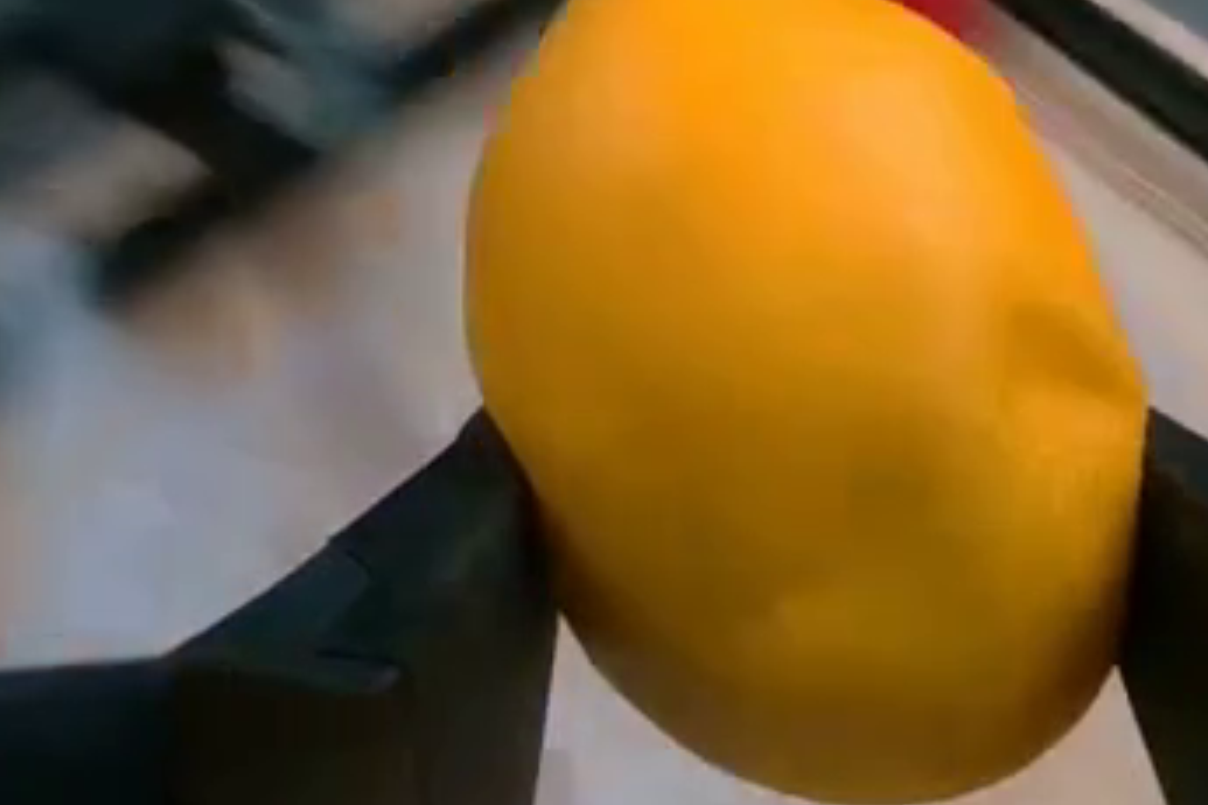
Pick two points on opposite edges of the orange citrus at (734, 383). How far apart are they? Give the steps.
True size: about 4.6 cm
Edges: (522, 467), (1093, 244)
Size in the image = sqrt((1093 - 522)^2 + (467 - 244)^2) = 613 px
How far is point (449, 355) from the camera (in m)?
0.527
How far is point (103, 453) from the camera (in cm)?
57.7
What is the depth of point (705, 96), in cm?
7.9
